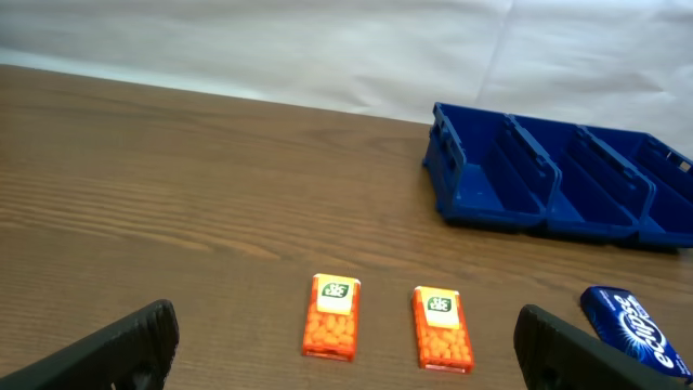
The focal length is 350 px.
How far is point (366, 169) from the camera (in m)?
0.452
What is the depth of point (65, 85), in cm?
53.6
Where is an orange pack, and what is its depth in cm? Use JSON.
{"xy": [332, 308], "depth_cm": 26.3}
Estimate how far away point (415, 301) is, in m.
0.279
